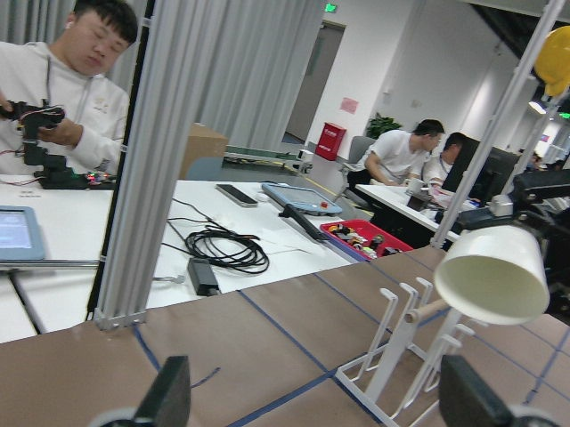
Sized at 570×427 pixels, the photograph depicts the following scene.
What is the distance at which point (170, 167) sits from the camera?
482mm

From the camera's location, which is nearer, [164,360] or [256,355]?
[164,360]

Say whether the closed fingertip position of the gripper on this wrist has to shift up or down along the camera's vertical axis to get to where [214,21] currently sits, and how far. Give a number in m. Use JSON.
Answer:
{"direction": "up", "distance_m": 0.259}

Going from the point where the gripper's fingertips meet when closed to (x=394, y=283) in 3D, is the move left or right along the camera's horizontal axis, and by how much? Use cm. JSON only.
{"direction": "right", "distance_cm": 19.4}

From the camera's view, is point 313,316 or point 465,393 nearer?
point 465,393

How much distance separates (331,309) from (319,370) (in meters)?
0.130

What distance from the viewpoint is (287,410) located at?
46.2 centimetres

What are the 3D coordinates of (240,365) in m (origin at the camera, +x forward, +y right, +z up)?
(0.488, -0.055, -0.177)

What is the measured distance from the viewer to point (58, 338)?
44.4 centimetres

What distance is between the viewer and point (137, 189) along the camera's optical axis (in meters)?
0.472

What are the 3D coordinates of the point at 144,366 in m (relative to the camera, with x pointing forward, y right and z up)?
(0.450, -0.155, -0.165)

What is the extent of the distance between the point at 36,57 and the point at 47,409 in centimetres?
92.9

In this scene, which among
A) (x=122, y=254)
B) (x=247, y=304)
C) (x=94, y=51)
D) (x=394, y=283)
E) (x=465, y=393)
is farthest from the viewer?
(x=94, y=51)

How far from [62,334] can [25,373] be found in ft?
0.191

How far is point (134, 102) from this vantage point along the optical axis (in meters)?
0.451

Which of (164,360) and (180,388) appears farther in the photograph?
(164,360)

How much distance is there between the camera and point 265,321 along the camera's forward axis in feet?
1.842

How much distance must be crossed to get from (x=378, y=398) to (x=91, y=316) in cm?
36.7

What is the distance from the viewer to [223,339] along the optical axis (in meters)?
0.512

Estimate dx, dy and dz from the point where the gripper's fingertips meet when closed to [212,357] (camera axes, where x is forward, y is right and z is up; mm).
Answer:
(325, -100, -109)

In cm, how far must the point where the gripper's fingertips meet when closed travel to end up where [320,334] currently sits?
42.9

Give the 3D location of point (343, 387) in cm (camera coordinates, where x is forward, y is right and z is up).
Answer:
(51.4, 7.0, -21.5)

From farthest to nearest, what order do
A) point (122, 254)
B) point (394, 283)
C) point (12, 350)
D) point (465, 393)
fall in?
point (394, 283) > point (122, 254) > point (12, 350) > point (465, 393)

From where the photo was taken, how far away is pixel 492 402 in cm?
11.3

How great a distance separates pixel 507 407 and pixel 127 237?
445 mm

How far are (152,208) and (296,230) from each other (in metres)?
0.527

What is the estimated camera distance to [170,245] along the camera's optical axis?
820mm
